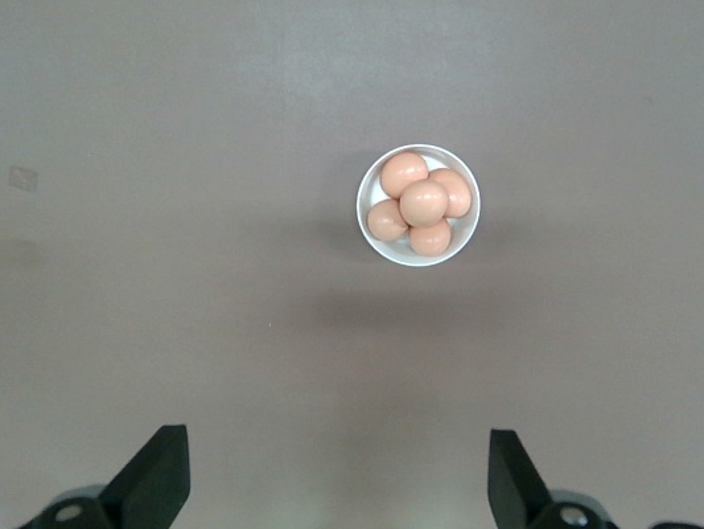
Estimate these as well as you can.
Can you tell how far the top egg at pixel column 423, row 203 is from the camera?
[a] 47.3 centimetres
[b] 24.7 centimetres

a

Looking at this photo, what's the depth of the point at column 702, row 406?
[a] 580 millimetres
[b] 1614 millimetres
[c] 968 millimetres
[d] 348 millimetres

a

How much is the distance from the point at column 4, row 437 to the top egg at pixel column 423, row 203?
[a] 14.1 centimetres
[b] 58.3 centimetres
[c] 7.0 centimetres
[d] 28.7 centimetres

b

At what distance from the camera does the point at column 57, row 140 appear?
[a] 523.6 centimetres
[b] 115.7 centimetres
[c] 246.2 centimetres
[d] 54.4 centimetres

d

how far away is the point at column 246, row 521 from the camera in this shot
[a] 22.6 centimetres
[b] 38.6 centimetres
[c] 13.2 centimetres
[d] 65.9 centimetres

d

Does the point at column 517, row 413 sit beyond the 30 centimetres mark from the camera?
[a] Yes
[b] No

a

